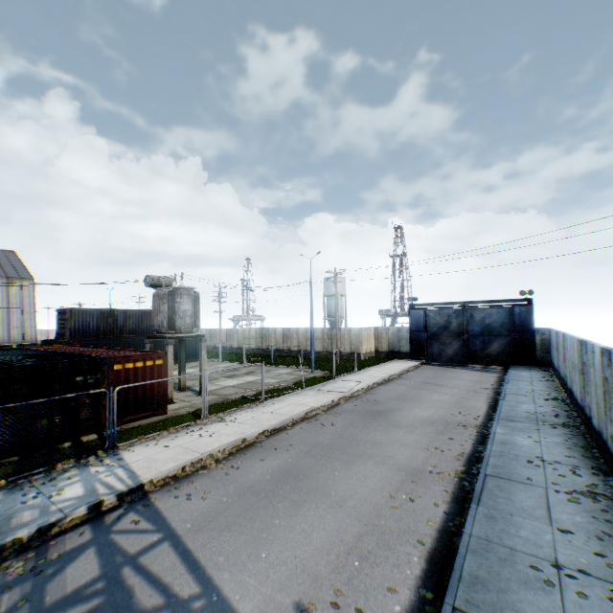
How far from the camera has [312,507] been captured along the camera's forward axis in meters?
7.48

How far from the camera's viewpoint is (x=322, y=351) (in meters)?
36.4

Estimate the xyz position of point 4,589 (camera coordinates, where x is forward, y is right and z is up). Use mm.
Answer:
(5289, -5215, -4884)

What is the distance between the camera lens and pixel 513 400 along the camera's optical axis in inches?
632

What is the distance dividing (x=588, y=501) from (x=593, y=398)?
4451 mm

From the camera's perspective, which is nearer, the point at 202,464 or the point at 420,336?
the point at 202,464

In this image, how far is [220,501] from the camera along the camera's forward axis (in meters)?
7.80

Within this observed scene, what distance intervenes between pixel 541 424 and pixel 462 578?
32.9 ft

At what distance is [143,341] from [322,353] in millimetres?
19172

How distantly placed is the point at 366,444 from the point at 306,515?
4.58 metres

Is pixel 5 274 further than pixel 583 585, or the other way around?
pixel 5 274

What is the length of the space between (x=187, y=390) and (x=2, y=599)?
591 inches

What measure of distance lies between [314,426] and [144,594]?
866cm

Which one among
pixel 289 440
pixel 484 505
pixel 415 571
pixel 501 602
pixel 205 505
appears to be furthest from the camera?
pixel 289 440

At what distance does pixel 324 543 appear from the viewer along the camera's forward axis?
625 centimetres

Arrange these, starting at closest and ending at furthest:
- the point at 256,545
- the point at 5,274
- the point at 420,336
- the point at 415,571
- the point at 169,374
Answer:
the point at 415,571 < the point at 256,545 < the point at 169,374 < the point at 420,336 < the point at 5,274

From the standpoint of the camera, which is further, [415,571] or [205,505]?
[205,505]

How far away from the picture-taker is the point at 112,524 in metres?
6.97

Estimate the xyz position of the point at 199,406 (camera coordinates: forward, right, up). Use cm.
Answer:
(1605, -559, -524)

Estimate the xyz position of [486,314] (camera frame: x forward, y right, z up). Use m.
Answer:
(29.81, 17.47, -0.79)

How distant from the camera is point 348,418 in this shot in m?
14.3

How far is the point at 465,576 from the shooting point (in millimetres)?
5156

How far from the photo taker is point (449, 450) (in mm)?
10570
